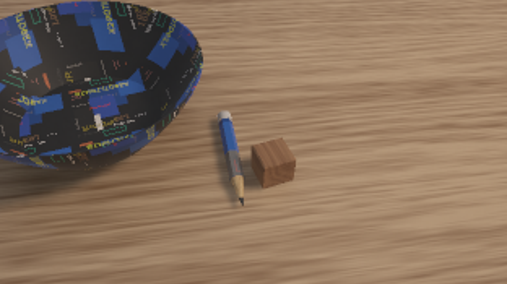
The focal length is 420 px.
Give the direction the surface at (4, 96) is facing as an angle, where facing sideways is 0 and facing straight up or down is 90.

~38°

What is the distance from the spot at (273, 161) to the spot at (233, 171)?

~30 mm

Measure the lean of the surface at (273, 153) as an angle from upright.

~90°

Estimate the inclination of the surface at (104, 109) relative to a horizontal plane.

~0°

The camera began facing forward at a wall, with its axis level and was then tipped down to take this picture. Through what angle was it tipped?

~45°

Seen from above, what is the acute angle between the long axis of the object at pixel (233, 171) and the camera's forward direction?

~12°

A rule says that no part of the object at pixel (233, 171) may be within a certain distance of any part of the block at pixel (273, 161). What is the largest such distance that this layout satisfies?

~7 mm

